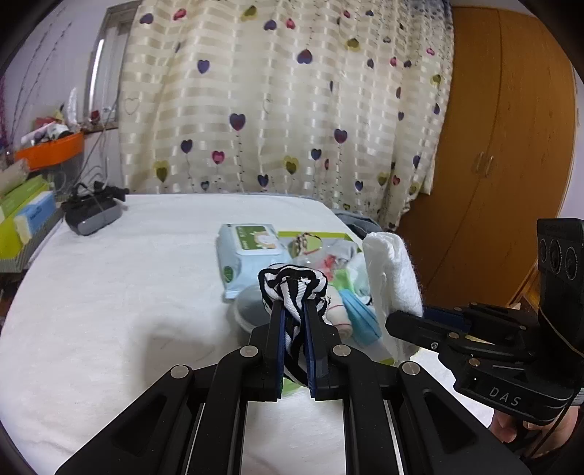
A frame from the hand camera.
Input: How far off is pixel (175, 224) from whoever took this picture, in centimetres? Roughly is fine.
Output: 43 centimeters.
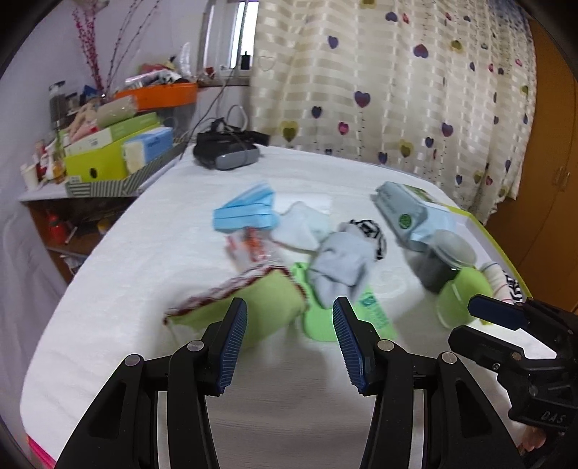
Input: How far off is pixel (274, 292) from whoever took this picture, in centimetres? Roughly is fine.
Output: 17 centimeters.
